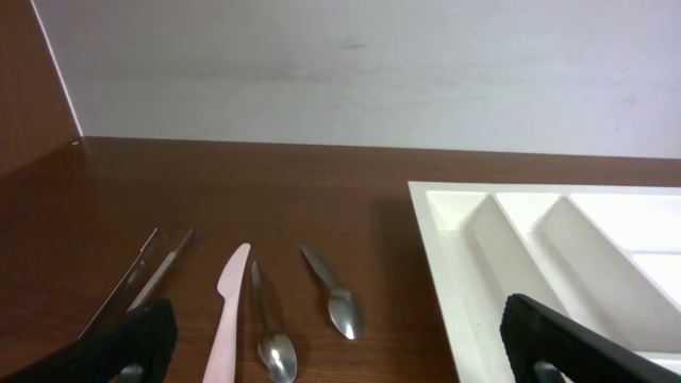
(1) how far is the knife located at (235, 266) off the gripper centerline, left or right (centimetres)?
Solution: 10.8 centimetres to the left
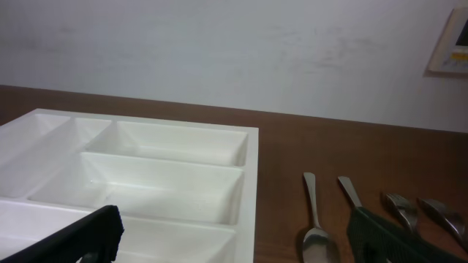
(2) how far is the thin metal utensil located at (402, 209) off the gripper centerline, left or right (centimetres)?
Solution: 23.5 centimetres to the right
